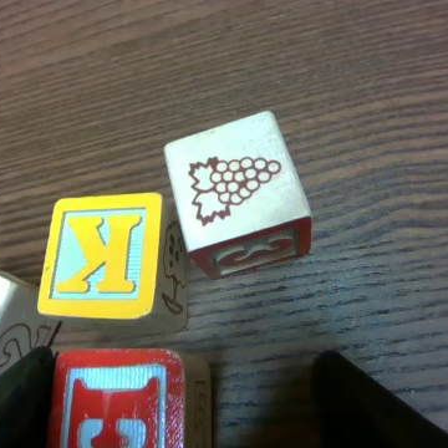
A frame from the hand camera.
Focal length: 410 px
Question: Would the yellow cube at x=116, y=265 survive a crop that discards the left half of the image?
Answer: no

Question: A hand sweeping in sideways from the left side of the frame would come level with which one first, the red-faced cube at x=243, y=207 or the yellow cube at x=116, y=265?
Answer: the yellow cube

